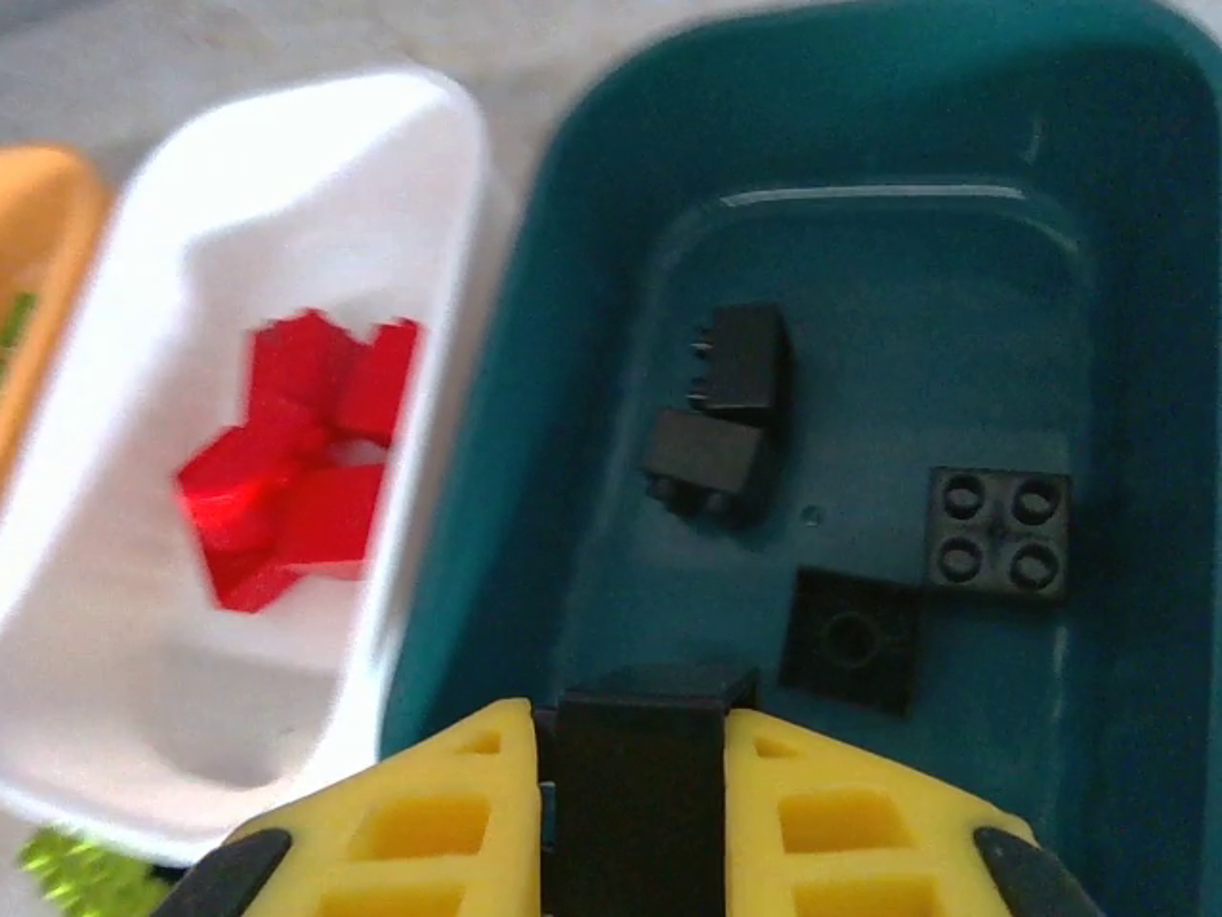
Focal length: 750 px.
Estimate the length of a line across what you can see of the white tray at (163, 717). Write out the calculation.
Actual span ≈ 24.3 cm
Edges: (133, 848), (327, 83)
Span in the image = √((327 − 133)² + (848 − 83)²) = 789 px
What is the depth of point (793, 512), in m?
0.218
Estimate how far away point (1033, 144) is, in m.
0.201
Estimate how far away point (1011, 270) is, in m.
0.214
